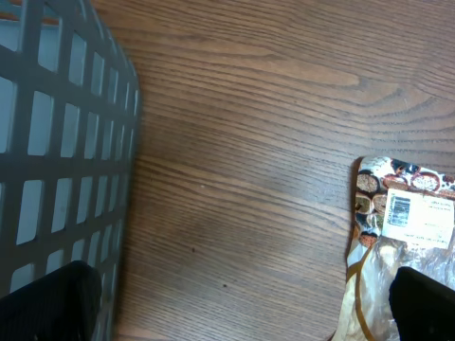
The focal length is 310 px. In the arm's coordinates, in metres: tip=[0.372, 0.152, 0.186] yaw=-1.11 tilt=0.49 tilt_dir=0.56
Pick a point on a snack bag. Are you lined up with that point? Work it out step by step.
Snack bag: pixel (452, 228)
Where the gripper would land: (251, 213)
Gap right in the image: about 0.160 m
Gap up in the image: about -0.006 m
Image right, in the arm's axes = (cos(yaw), sin(yaw)) = (cos(-1.11), sin(-1.11)) = (0.445, -0.896)
Image up, in the arm's axes = (-sin(yaw), cos(yaw)) = (0.896, 0.445)
Move = gap right * image right + gap up * image up = 0.160 * (0.445, -0.896) + (-0.006) * (0.896, 0.445) = (0.066, -0.146) m
Target = tip + move = (0.372, 0.152) + (0.066, -0.146) = (0.438, 0.006) m
Distance to move = sqrt(0.066^2 + (-0.146)^2) = 0.160 m
Lined up (within 0.02 m)? 0.160 >= 0.02, so no
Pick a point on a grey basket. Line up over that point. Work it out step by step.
Grey basket: pixel (64, 199)
Where the gripper would land: (251, 213)
Gap right in the image: about -0.096 m
Gap up in the image: about 0.020 m
Image right, in the arm's axes = (cos(yaw), sin(yaw)) = (cos(-1.11), sin(-1.11)) = (0.445, -0.896)
Image up, in the arm's axes = (-sin(yaw), cos(yaw)) = (0.896, 0.445)
Move = gap right * image right + gap up * image up = -0.096 * (0.445, -0.896) + 0.020 * (0.896, 0.445) = (-0.025, 0.095) m
Target = tip + move = (0.372, 0.152) + (-0.025, 0.095) = (0.347, 0.247) m
Distance to move = sqrt((-0.025)^2 + 0.095^2) = 0.098 m
Already lined up (within 0.02 m)? 0.098 >= 0.02, so no
